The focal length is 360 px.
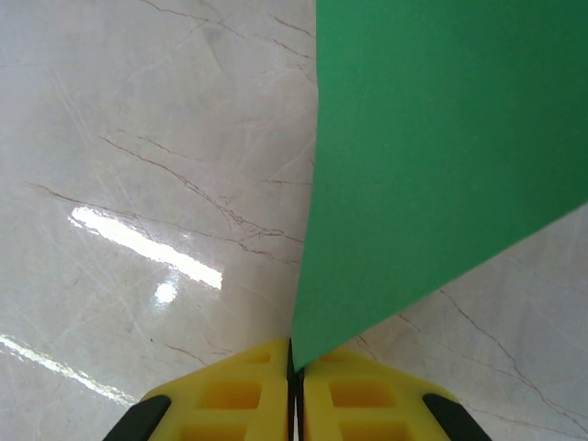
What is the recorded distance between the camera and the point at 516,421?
9.2 centimetres

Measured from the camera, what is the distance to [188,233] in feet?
0.294

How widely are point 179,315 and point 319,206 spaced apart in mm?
47

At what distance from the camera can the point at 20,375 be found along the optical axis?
0.103m

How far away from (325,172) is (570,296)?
0.213 feet

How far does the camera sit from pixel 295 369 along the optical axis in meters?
0.078

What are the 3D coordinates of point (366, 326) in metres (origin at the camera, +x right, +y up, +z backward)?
(0.017, -0.023, -0.080)

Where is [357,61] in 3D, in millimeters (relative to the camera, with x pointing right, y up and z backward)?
(14, 33, -74)

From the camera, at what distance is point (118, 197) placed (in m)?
0.089

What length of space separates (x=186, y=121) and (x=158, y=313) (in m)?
0.050

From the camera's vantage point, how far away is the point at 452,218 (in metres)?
0.074

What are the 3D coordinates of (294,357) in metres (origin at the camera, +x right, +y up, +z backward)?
(0.001, -0.030, -0.079)

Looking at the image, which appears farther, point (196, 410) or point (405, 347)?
point (405, 347)

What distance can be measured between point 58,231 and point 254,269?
5.2 cm

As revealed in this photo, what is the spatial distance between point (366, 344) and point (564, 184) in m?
0.056

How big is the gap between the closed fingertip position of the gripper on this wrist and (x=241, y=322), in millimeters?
17

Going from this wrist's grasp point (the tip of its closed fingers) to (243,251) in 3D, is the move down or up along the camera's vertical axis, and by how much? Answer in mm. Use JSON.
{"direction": "up", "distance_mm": 28}

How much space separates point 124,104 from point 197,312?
0.178ft

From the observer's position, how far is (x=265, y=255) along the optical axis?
3.50 inches

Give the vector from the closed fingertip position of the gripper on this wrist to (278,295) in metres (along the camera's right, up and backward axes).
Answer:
(-0.004, 0.017, 0.002)

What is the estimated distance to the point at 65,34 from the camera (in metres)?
0.082

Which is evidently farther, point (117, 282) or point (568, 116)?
point (117, 282)

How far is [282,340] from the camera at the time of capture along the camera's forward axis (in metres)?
0.087

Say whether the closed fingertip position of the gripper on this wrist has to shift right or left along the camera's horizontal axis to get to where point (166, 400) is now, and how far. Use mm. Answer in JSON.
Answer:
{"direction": "left", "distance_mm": 23}
